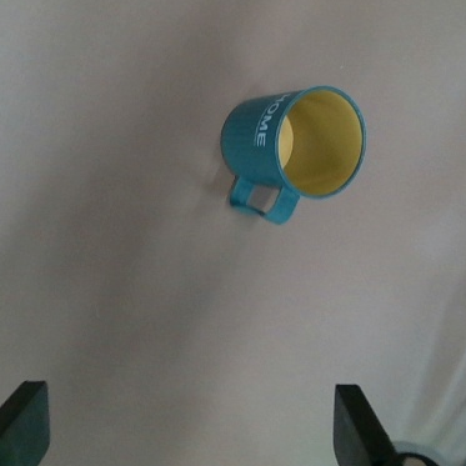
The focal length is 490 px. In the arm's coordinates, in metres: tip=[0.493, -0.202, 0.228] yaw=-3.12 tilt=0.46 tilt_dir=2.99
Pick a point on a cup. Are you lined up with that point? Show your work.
Cup: at (295, 146)
Where the gripper would land: (77, 249)
Gap right in the picture ≈ 0.189 m
Gap up in the picture ≈ 0.072 m
Picture right, in the arm's axes = (cos(yaw), sin(yaw)) = (cos(-3.12), sin(-3.12)) = (-1.000, -0.022)
Picture up, in the arm's axes = (-sin(yaw), cos(yaw)) = (0.022, -1.000)
Move = gap right * picture right + gap up * picture up = 0.189 * (-1.000, -0.022) + 0.072 * (0.022, -1.000) = (-0.187, -0.076) m
Goal = tip + move = (0.493, -0.202) + (-0.187, -0.076) = (0.306, -0.278) m
Distance to move = sqrt((-0.187)^2 + (-0.076)^2) = 0.202 m
Lined up (within 0.02 m)? 0.202 >= 0.02, so no
